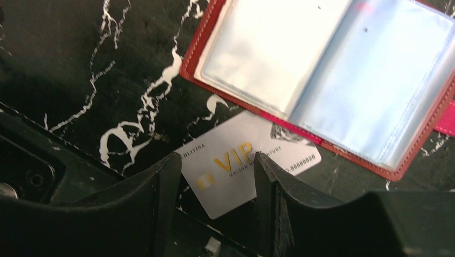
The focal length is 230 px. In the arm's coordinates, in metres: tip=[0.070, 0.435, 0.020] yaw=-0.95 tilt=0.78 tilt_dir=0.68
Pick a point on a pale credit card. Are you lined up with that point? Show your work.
Pale credit card: at (218, 155)
Going straight down, the gripper lands at: (216, 156)
Offset right in the picture: about 0.001 m
Offset up in the picture: about 0.002 m
Picture right, in the arm's axes = (cos(yaw), sin(yaw)) = (cos(-0.95), sin(-0.95)) = (0.582, -0.813)
Picture up, in the arm's axes = (-sin(yaw), cos(yaw)) = (0.813, 0.582)
Move = offset right * picture right + offset up * picture up = 0.001 * (0.582, -0.813) + 0.002 * (0.813, 0.582) = (0.002, 0.000) m
New position = tip + move = (0.070, 0.435) + (0.002, 0.000) = (0.072, 0.435) m
Distance to move = sqrt(0.002^2 + 0.000^2) = 0.002 m
Lined up (within 0.02 m)? 0.002 < 0.02, so yes
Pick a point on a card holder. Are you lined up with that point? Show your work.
Card holder: at (357, 91)
Going straight down, the gripper lands at: (216, 156)
Offset right in the picture: about 0.085 m
Offset up in the picture: about 0.043 m
Picture right, in the arm's axes = (cos(yaw), sin(yaw)) = (cos(-0.95), sin(-0.95)) = (0.582, -0.813)
Picture up, in the arm's axes = (-sin(yaw), cos(yaw)) = (0.813, 0.582)
Move = offset right * picture right + offset up * picture up = 0.085 * (0.582, -0.813) + 0.043 * (0.813, 0.582) = (0.084, -0.044) m
New position = tip + move = (0.070, 0.435) + (0.084, -0.044) = (0.154, 0.391) m
Distance to move = sqrt(0.084^2 + (-0.044)^2) = 0.095 m
Lined up (within 0.02 m)? 0.095 >= 0.02, so no
